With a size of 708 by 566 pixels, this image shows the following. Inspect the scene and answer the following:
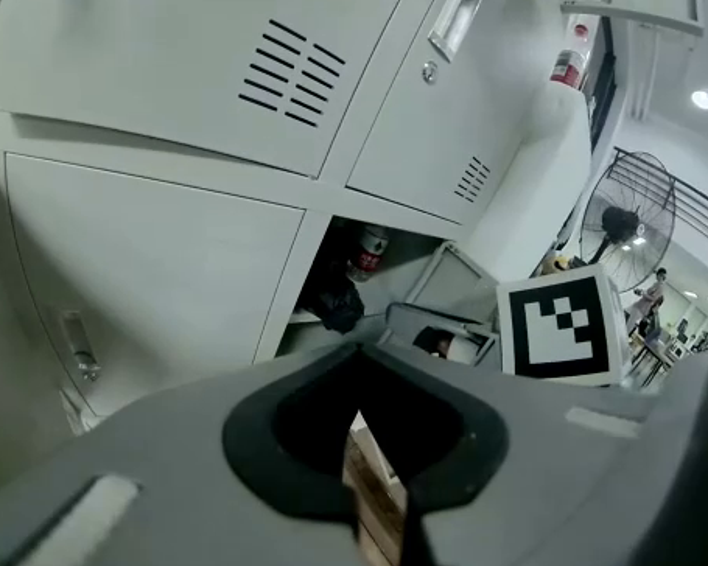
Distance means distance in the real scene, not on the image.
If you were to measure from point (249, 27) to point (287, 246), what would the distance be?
18.2 cm

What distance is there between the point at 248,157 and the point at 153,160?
0.222 feet

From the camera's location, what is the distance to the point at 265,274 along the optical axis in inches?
9.14

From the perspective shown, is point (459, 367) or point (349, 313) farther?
point (349, 313)

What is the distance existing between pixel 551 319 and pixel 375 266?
0.44m

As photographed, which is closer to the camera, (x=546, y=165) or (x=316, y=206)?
(x=316, y=206)

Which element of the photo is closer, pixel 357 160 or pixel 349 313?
pixel 357 160

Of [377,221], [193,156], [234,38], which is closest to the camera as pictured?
[234,38]

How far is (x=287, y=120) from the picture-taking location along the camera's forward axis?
0.14 metres

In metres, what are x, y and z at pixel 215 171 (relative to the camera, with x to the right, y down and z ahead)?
(-0.102, -0.077, 0.144)

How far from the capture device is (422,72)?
15.8cm

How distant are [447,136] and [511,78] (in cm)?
14.6

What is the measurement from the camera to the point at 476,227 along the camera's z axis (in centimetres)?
39.9

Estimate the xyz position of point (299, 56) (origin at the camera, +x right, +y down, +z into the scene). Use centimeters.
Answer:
(-3.8, -15.2, 11.2)

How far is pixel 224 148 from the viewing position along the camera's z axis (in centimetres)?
13.4

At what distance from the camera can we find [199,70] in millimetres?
91

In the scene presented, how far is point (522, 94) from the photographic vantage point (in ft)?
0.75

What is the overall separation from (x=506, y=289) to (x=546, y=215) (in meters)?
0.49

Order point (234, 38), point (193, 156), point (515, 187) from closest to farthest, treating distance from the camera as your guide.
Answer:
1. point (234, 38)
2. point (193, 156)
3. point (515, 187)

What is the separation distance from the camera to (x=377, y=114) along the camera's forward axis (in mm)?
171

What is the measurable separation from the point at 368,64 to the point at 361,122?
0.05 m

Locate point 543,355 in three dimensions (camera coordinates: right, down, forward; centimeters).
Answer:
(10.2, 4.4, 10.9)

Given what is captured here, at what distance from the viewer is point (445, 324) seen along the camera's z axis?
173mm
